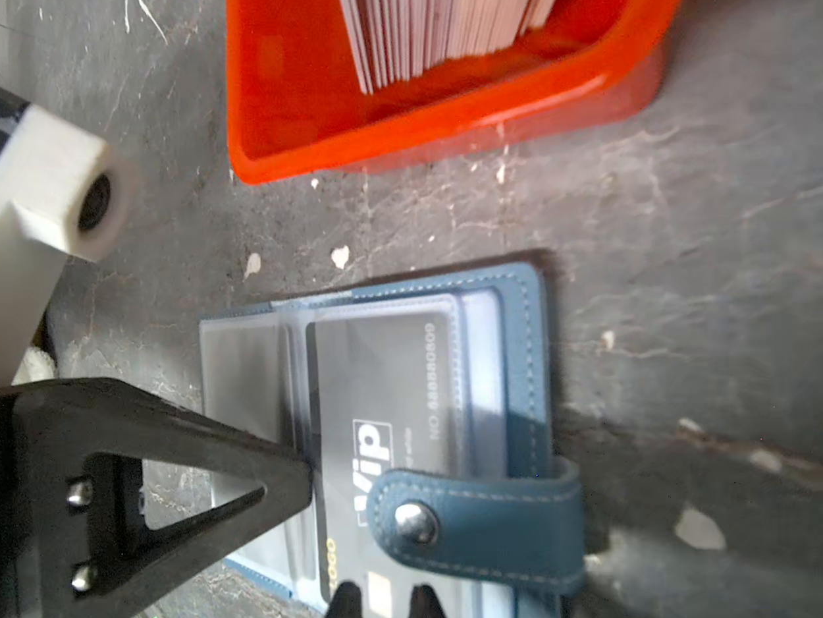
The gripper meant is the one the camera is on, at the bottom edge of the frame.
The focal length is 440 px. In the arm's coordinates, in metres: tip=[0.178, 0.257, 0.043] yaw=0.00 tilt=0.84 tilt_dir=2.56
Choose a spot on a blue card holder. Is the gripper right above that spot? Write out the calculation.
Blue card holder: pixel (528, 366)
Going straight down, the gripper lands at: (465, 548)
Offset right in the image ≈ 0.021 m
Offset up in the image ≈ 0.047 m
Image right, in the arm's axes = (cos(yaw), sin(yaw)) = (cos(0.00), sin(0.00)) = (1.000, 0.000)
Image up, in the arm's axes = (-sin(yaw), cos(yaw)) = (0.000, 1.000)
Move = offset right × image right + offset up × image up = 0.021 × (1.000, 0.000) + 0.047 × (0.000, 1.000) = (0.021, 0.047) m
New position = tip + move = (0.178, 0.257) + (0.021, 0.047) = (0.199, 0.304) m
Length of the move = √(0.021² + 0.047²) = 0.051 m
Lined up (within 0.02 m)? 0.051 ≥ 0.02, so no
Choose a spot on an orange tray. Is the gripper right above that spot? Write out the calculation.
Orange tray: pixel (430, 132)
Going straight down, the gripper lands at: (465, 548)
Offset right in the image ≈ 0.019 m, ignoring height (the point only appears left of the landing spot because of the viewpoint)
Offset up in the image ≈ 0.085 m
Image right, in the arm's axes = (cos(yaw), sin(yaw)) = (cos(0.00), sin(0.00)) = (1.000, 0.000)
Image up, in the arm's axes = (-sin(yaw), cos(yaw)) = (0.000, 1.000)
Move = offset right × image right + offset up × image up = 0.019 × (1.000, 0.000) + 0.085 × (0.000, 1.000) = (0.019, 0.085) m
New position = tip + move = (0.178, 0.257) + (0.019, 0.085) = (0.197, 0.342) m
Length of the move = √(0.019² + 0.085²) = 0.087 m
Lined up (within 0.02 m)? 0.087 ≥ 0.02, so no
